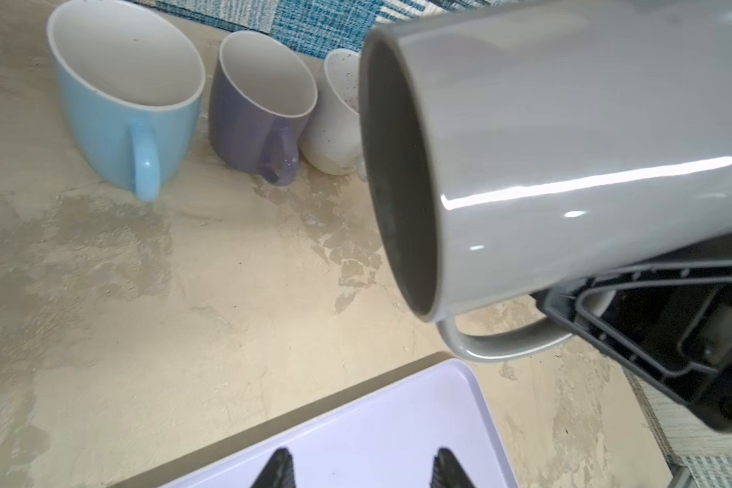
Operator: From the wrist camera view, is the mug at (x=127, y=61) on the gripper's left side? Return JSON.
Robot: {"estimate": true}
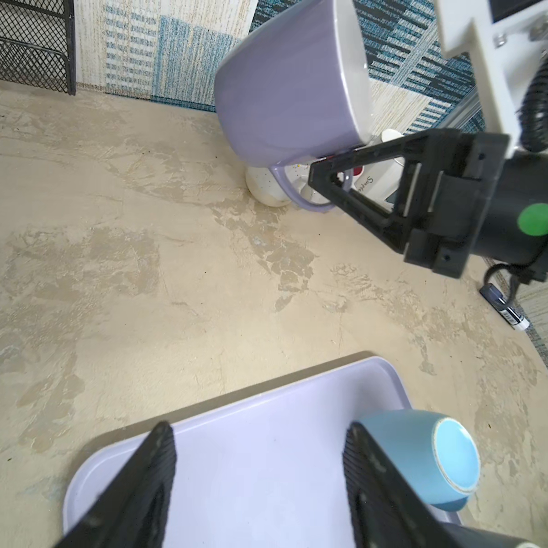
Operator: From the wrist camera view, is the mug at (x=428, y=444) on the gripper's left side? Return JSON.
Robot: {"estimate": false}
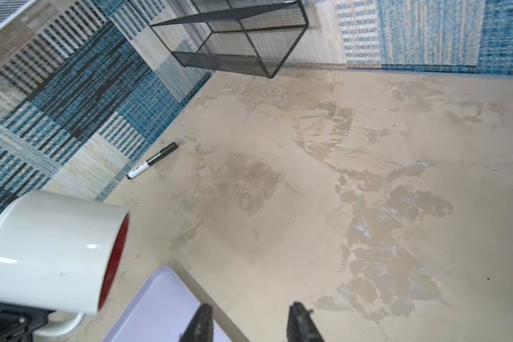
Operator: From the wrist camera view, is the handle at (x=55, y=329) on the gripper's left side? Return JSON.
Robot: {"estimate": true}
